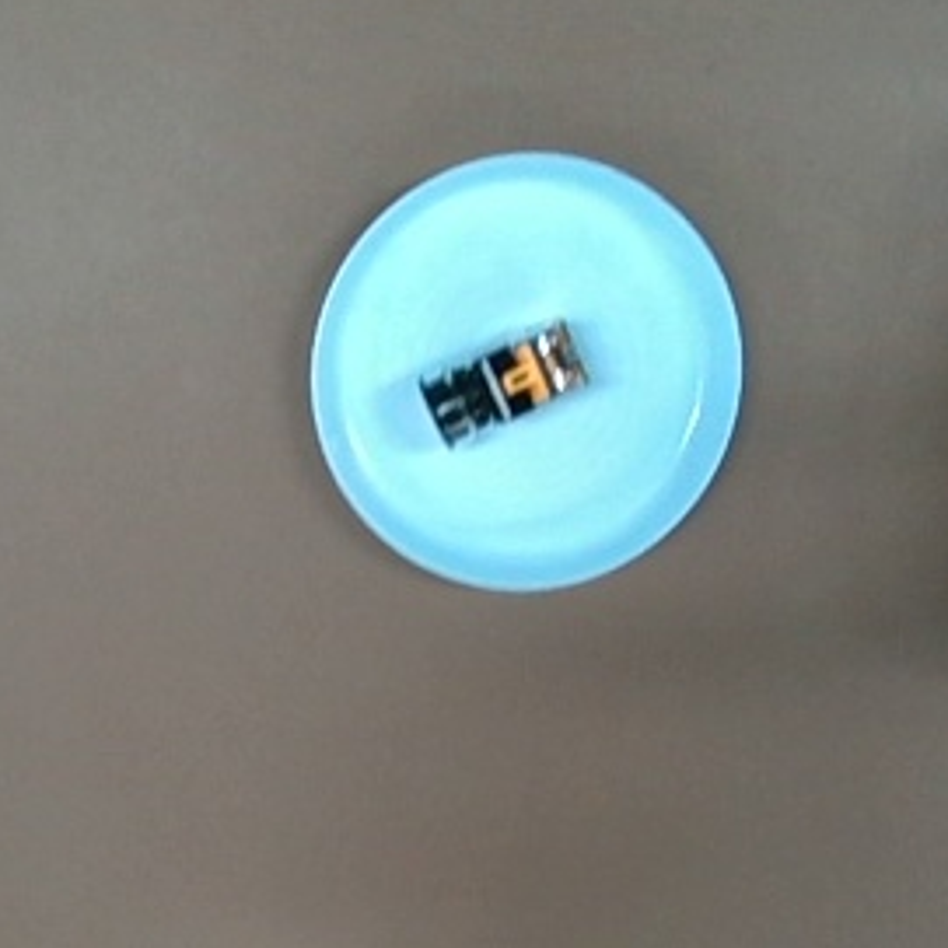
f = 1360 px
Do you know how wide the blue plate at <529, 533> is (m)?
0.187 m
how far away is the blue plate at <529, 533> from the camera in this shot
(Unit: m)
0.616 m
